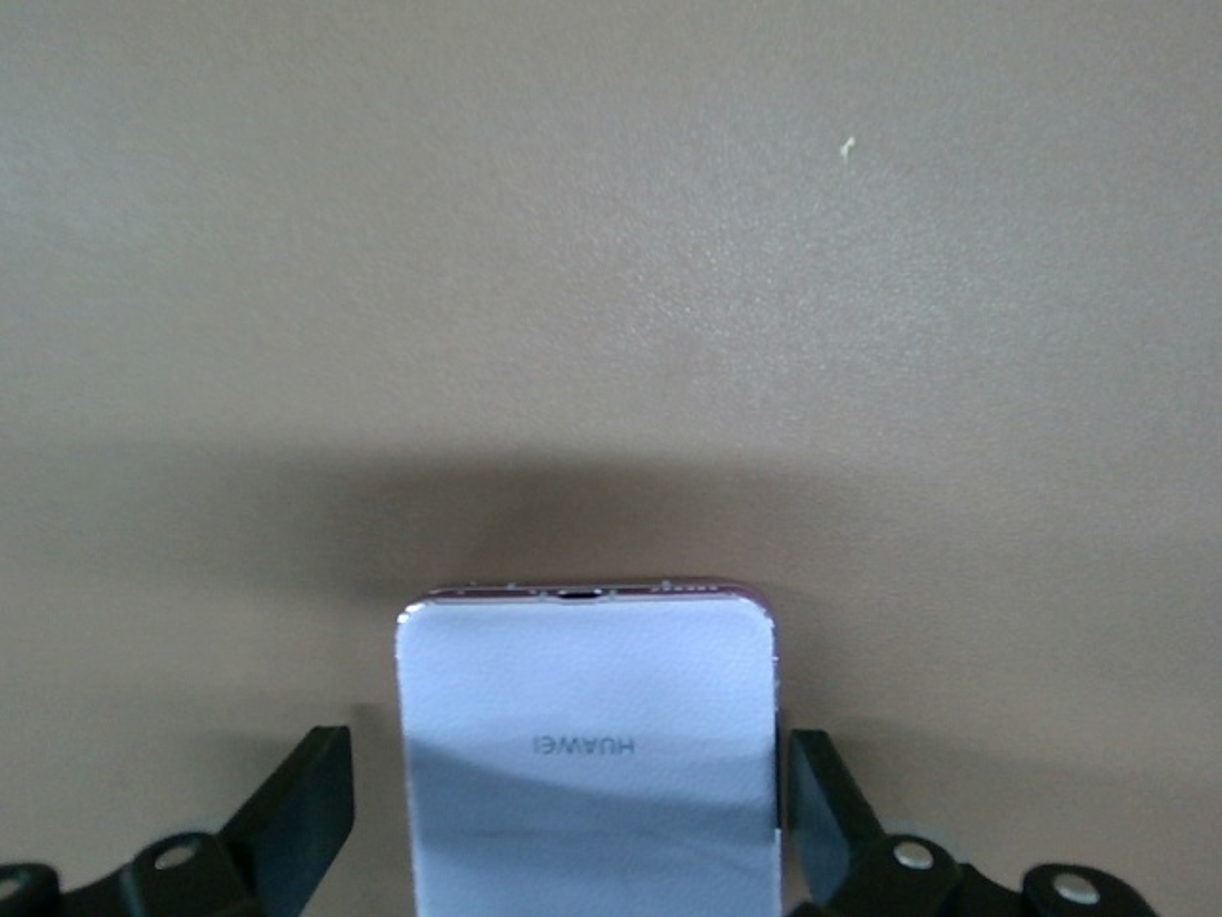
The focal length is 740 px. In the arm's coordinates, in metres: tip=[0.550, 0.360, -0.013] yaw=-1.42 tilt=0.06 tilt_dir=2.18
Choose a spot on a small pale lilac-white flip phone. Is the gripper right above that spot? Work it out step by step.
Small pale lilac-white flip phone: at (594, 755)
Going straight down, the gripper lands at: (570, 746)
Offset right in the image ≈ 0.007 m
Offset up in the image ≈ 0.009 m
Image right, in the arm's axes = (cos(yaw), sin(yaw)) = (cos(-1.42), sin(-1.42)) = (0.150, -0.989)
Image up, in the arm's axes = (-sin(yaw), cos(yaw)) = (0.989, 0.150)
Move = offset right · image right + offset up · image up = 0.007 · (0.150, -0.989) + 0.009 · (0.989, 0.150) = (0.010, -0.006) m
Target = tip + move = (0.550, 0.360) + (0.010, -0.006) = (0.560, 0.354) m
Distance to move = √(0.010² + (-0.006)²) = 0.012 m
Lined up (within 0.02 m)? 0.012 < 0.02, so yes
